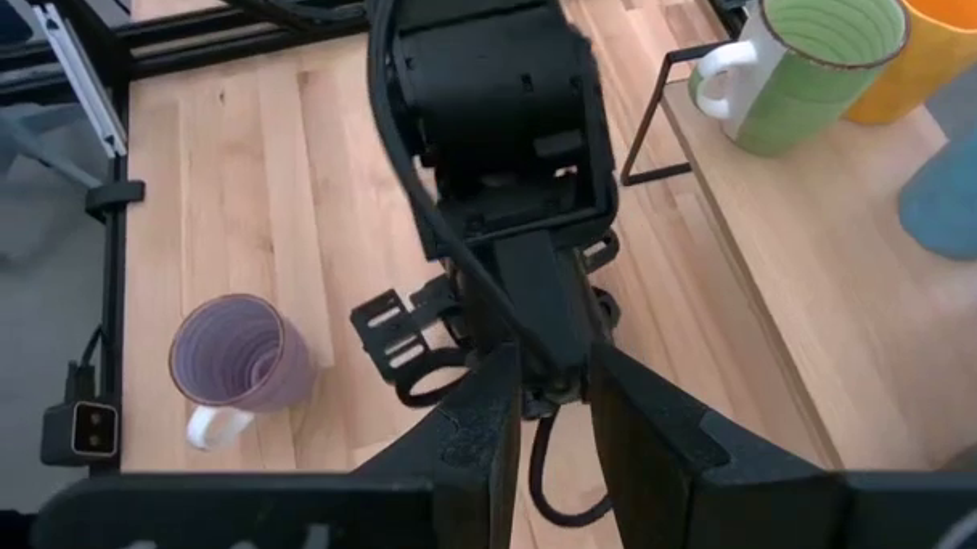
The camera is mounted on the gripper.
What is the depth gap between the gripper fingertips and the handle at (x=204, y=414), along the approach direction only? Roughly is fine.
approx. 22 centimeters
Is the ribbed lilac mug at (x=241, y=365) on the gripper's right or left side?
left
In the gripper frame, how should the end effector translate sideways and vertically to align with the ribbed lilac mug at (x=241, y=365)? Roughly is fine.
left 25 centimeters, then down 18 centimeters
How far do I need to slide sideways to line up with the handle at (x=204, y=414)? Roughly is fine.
left 23 centimeters
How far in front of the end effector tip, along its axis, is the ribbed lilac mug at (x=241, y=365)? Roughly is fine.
approx. 30 centimeters
